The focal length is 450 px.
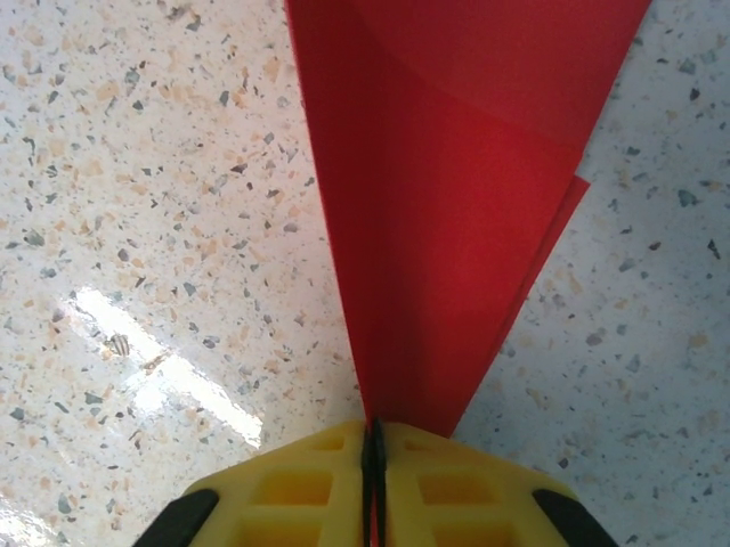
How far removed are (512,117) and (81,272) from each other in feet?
0.324

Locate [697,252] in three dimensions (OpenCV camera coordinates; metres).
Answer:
(0.069, -0.005, 0.092)

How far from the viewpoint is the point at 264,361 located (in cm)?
9.7

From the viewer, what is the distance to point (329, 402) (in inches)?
3.80

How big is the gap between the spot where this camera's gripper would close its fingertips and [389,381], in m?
0.013

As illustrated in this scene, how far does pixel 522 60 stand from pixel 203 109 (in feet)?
0.222

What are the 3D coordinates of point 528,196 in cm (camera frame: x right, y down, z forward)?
(3.3, -1.7, 9.2)

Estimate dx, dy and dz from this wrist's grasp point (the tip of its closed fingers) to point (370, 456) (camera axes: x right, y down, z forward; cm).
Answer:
(-0.1, -0.2, -1.2)

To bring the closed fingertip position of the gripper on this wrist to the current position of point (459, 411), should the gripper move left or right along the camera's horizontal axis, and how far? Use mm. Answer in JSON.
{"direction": "right", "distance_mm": 18}

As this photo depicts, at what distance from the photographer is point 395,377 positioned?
9.5 cm

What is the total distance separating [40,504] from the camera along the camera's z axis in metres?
0.100

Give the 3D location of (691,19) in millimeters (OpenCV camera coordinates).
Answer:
(66, -53, 90)

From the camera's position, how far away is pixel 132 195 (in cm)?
9.7

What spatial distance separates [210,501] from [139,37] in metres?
0.094

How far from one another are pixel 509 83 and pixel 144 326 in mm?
93

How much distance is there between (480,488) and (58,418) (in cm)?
9.3

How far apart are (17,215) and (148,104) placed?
3.9cm

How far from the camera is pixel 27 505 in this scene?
10.1cm

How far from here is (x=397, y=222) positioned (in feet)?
0.308

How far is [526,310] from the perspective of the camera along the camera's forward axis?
94 mm

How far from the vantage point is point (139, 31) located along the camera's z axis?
0.096m

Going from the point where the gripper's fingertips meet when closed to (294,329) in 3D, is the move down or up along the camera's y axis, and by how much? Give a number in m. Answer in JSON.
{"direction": "up", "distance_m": 0.023}
